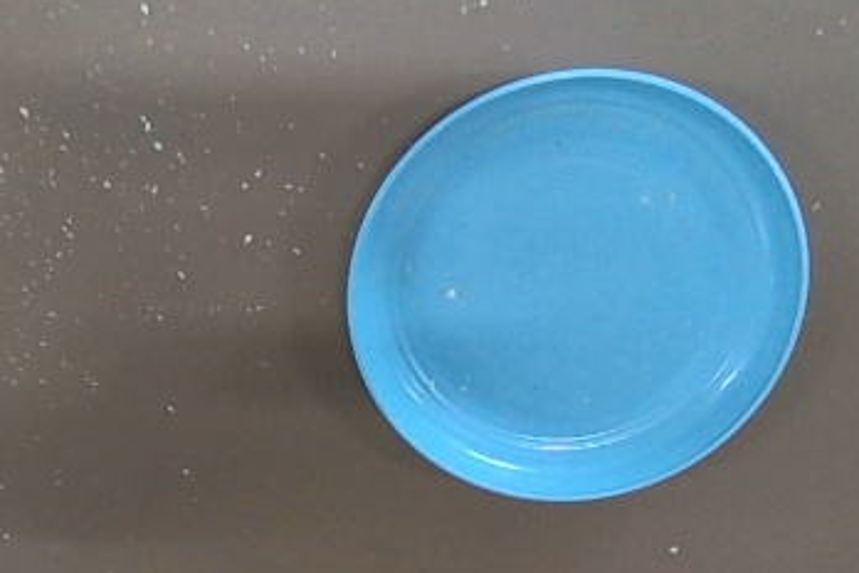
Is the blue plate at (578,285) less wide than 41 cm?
Yes

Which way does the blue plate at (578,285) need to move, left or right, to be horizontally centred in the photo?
Left

